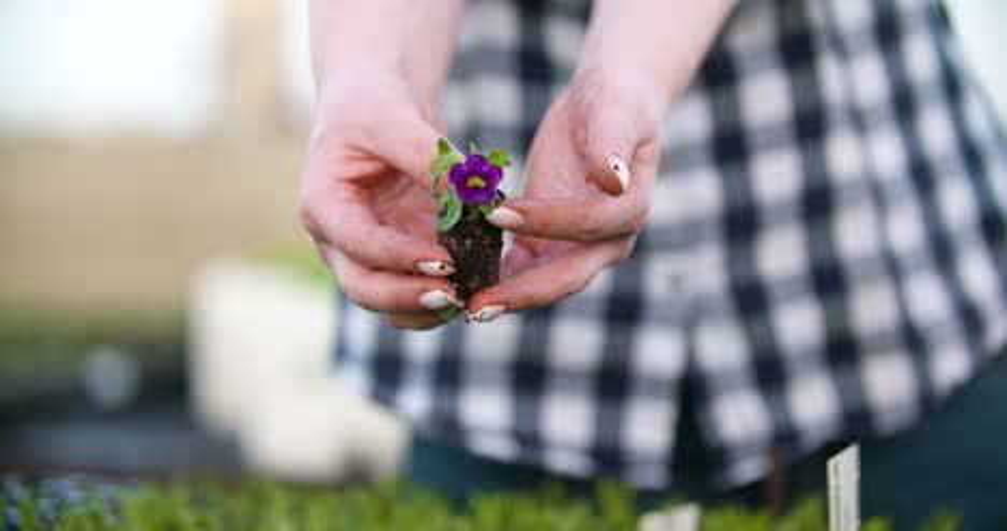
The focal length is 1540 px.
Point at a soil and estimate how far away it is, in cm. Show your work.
Pixel: (474, 252)
Edge pixels: (467, 299), (474, 205)
Span in pixels = sqrt((474 - 467)**2 + (299 - 205)**2) = 94 px
Real span ~ 4.3 cm
Depth = focal length * real span / span in pixels = 1540 * 4.3 / 94 = 70.4 cm
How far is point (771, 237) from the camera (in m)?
1.009
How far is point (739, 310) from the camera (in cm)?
101.1
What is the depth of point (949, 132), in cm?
103.8
